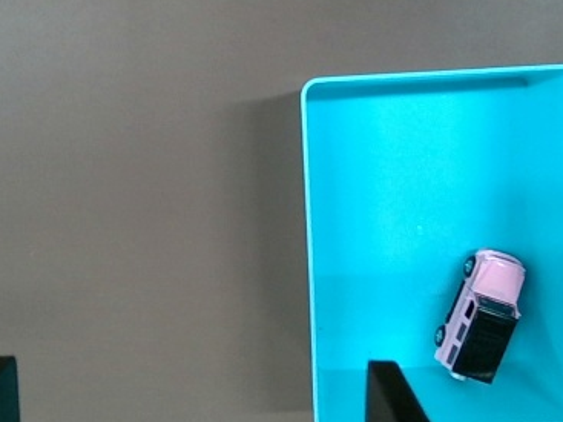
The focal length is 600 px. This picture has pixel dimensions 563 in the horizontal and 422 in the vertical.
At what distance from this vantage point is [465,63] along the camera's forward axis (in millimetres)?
554

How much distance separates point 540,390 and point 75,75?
0.510 metres

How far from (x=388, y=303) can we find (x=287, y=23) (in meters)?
0.282

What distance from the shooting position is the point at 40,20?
0.527 metres

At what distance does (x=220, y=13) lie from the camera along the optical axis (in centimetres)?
53.3

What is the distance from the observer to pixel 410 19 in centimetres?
54.3

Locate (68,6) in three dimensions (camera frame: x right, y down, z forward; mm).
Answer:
(-199, -190, 526)

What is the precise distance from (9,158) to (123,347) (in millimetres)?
218

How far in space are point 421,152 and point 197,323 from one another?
10.68 inches

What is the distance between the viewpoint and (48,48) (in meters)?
0.532

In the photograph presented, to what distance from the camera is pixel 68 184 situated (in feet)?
1.836

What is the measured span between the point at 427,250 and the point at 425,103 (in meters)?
0.139

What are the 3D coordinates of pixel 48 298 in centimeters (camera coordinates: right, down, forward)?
(-23.2, 8.7, 58.4)

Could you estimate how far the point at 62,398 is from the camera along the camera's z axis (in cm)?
60.7

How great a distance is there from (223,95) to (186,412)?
32.1cm

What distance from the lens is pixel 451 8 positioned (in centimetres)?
54.2

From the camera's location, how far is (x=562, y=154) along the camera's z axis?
0.507 meters

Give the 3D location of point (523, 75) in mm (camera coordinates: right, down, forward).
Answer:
(213, -119, 528)
